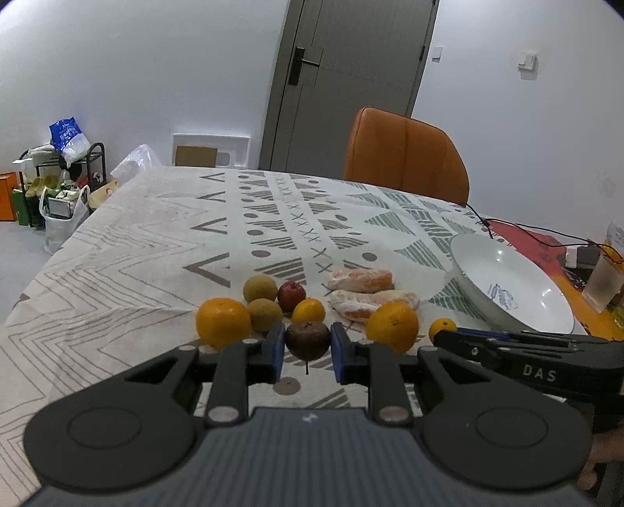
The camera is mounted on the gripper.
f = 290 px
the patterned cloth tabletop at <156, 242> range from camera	268 millimetres
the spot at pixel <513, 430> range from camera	44 millimetres
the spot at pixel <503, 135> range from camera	945 millimetres
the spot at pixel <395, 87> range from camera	1491 millimetres
